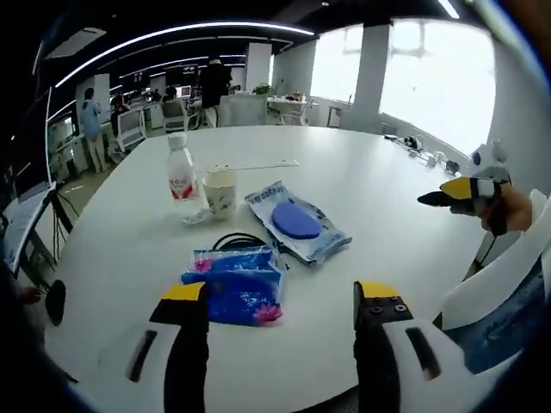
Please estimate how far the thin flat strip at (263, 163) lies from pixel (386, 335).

Approximately 57.5 centimeters.

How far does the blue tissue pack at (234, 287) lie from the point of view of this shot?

About 21.4 centimeters.

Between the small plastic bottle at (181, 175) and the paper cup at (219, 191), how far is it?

Straight line: 7.4 centimeters.

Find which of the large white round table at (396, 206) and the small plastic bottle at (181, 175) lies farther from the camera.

The large white round table is deeper.

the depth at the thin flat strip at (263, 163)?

Around 58.4 centimeters.

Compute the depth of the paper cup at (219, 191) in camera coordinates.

Estimated at 30.7 centimeters.

